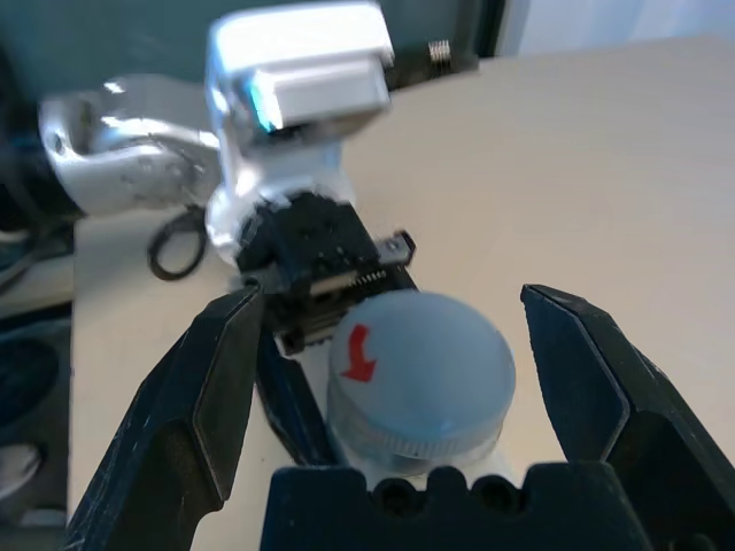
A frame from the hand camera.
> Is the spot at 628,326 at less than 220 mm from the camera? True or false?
false
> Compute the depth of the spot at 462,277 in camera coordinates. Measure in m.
0.397 m
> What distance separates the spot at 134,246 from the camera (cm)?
40.6 cm
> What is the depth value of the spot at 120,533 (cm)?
6.3 cm
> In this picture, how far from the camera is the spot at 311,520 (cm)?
5.6 cm
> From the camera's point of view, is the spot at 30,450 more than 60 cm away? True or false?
true
